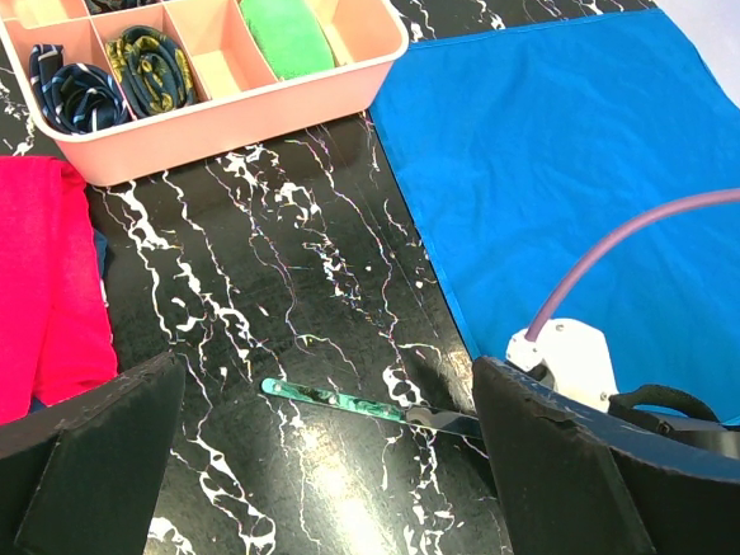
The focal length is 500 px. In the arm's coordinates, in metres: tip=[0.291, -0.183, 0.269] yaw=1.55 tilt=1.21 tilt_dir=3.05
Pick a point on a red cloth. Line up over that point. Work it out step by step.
Red cloth: at (12, 248)
Where the gripper would land: (265, 432)
Offset right in the image ≈ -0.194 m
Offset up in the image ≈ 0.120 m
Image right, in the arm's axes = (cos(yaw), sin(yaw)) = (cos(1.55), sin(1.55)) = (0.021, 1.000)
Image up, in the arm's axes = (-sin(yaw), cos(yaw)) = (-1.000, 0.021)
Move = offset right * image right + offset up * image up = -0.194 * (0.021, 1.000) + 0.120 * (-1.000, 0.021) = (-0.124, -0.191) m
Target = tip + move = (0.291, -0.183) + (-0.124, -0.191) = (0.167, -0.374) m
Length of the move = sqrt((-0.124)^2 + (-0.191)^2) = 0.228 m
Lined up to begin with (within 0.02 m)? 0.228 >= 0.02, so no
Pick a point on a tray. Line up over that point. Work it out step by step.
Tray: at (249, 107)
Where the gripper would land: (265, 432)
Offset right in the image ≈ -0.033 m
Offset up in the image ≈ 0.245 m
Image right, in the arm's axes = (cos(yaw), sin(yaw)) = (cos(1.55), sin(1.55)) = (0.021, 1.000)
Image up, in the arm's axes = (-sin(yaw), cos(yaw)) = (-1.000, 0.021)
Move = offset right * image right + offset up * image up = -0.033 * (0.021, 1.000) + 0.245 * (-1.000, 0.021) = (-0.246, -0.028) m
Target = tip + move = (0.291, -0.183) + (-0.246, -0.028) = (0.045, -0.211) m
Length of the move = sqrt((-0.246)^2 + (-0.028)^2) = 0.248 m
Lined up to begin with (within 0.02 m)? 0.248 >= 0.02, so no
